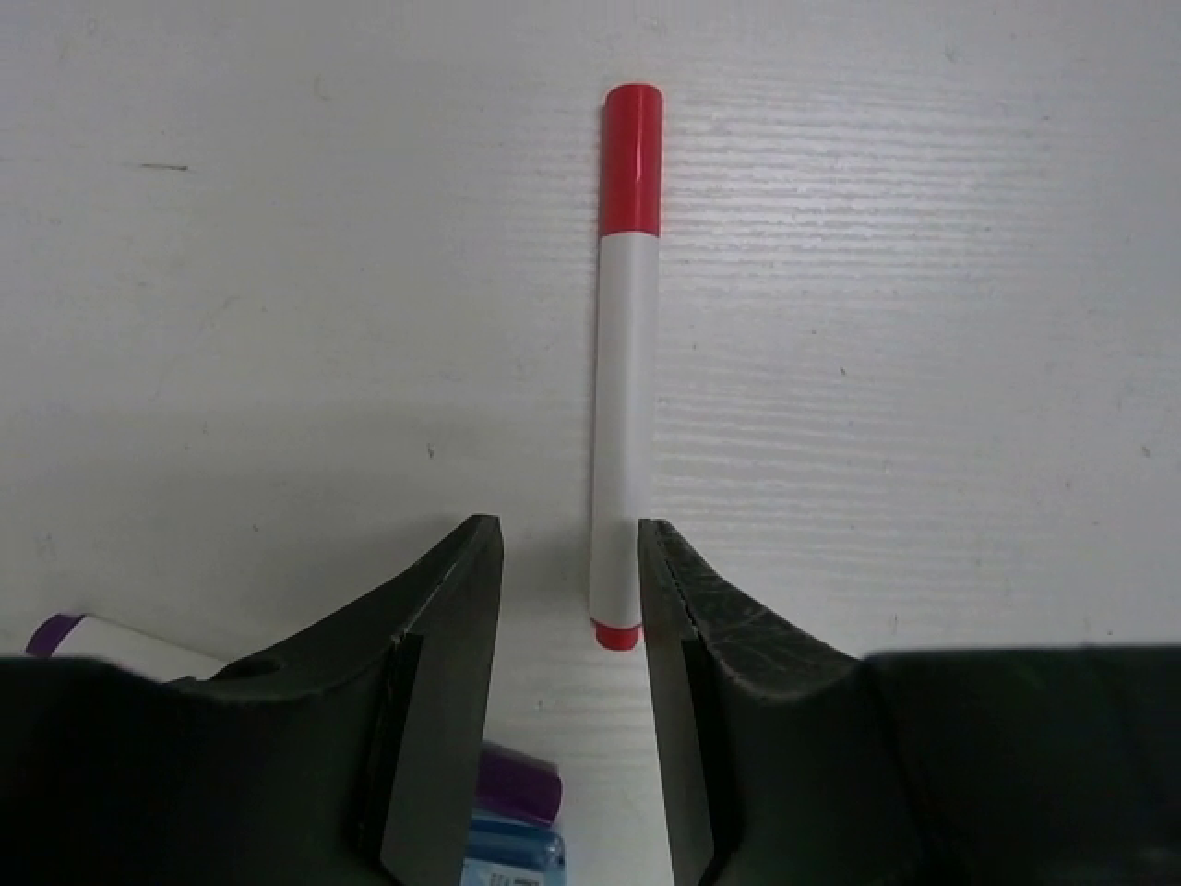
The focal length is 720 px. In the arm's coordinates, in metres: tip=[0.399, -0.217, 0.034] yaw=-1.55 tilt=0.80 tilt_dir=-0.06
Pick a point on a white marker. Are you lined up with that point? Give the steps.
White marker: pixel (630, 216)
Spot straight below the gripper: (564, 516)
Error right in the picture ≈ 0.014 m
Error up in the picture ≈ 0.066 m
Picture right, in the arm's axes = (cos(yaw), sin(yaw)) = (cos(-1.55), sin(-1.55)) = (0.021, -1.000)
Picture up, in the arm's axes = (-sin(yaw), cos(yaw)) = (1.000, 0.021)
Move = error right * picture right + error up * picture up = 0.014 * (0.021, -1.000) + 0.066 * (1.000, 0.021) = (0.066, -0.013) m
Goal = tip + move = (0.399, -0.217) + (0.066, -0.013) = (0.465, -0.230) m
Distance to move = sqrt(0.066^2 + (-0.013)^2) = 0.067 m
Lined up (within 0.02 m)? 0.067 >= 0.02, so no
